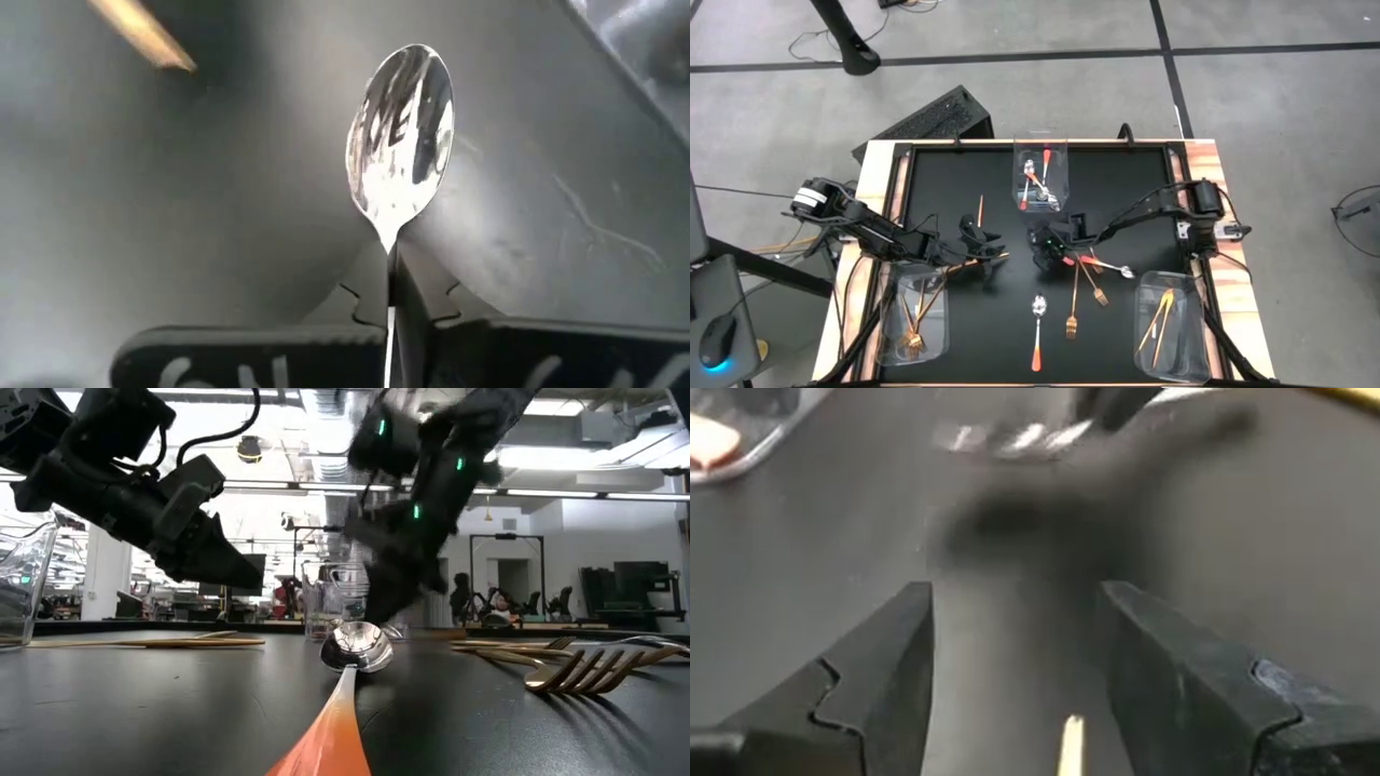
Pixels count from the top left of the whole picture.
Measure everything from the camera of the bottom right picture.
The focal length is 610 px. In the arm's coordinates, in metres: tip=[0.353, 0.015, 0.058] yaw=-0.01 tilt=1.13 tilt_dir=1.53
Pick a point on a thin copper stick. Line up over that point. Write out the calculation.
Thin copper stick: at (1069, 774)
Spot straight below the gripper: (986, 749)
Gap right in the picture ≈ 0.020 m
Gap up in the picture ≈ -0.007 m
Picture right, in the arm's axes = (cos(yaw), sin(yaw)) = (cos(-0.01), sin(-0.01)) = (1.000, -0.010)
Picture up, in the arm's axes = (-sin(yaw), cos(yaw)) = (0.010, 1.000)
Move = gap right × picture right + gap up × picture up = 0.020 × (1.000, -0.010) + (-0.007) × (0.010, 1.000) = (0.020, -0.007) m
New position = tip + move = (0.353, 0.015) + (0.020, -0.007) = (0.373, 0.008) m
Length of the move = √(0.020² + (-0.007)²) = 0.021 m
Lined up before the move (within 0.02 m)? 0.021 ≥ 0.02, so no
